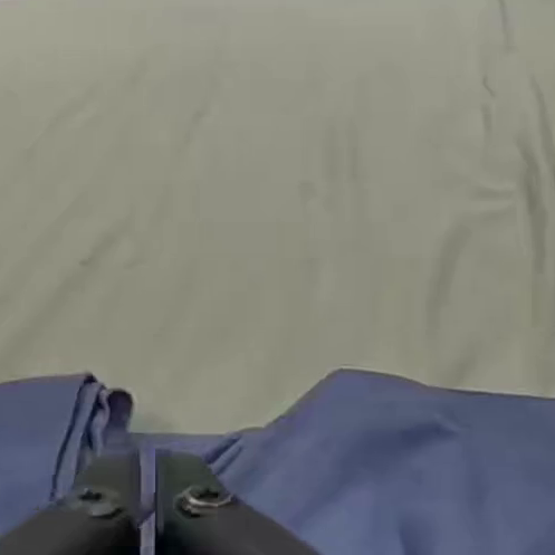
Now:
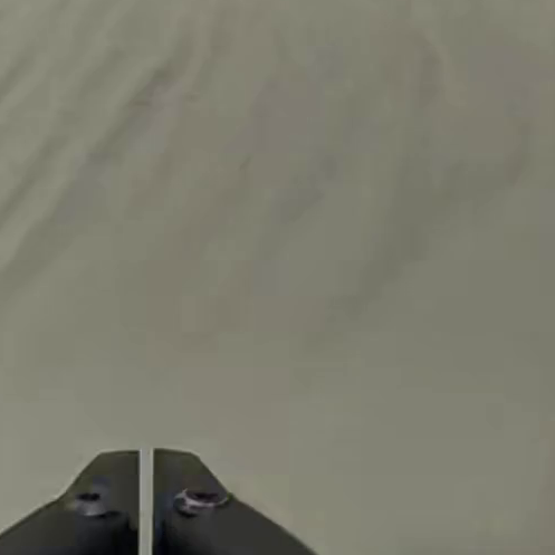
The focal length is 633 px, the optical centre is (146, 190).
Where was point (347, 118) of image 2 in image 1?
[245, 300]
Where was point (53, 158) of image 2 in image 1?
[13, 298]
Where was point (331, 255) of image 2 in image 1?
[219, 400]
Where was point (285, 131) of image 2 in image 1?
[197, 304]
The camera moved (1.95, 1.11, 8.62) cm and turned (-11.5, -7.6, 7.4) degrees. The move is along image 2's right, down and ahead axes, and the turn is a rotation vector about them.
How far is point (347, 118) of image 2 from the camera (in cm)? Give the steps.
Match in image 1: (245, 300)
Lens distortion: too large to triangulate
Depth by eye ≈ 25.4 cm
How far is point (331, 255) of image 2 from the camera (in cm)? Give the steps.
Match in image 1: (219, 400)
Lens distortion: too large to triangulate
Depth by eye ≈ 21.0 cm
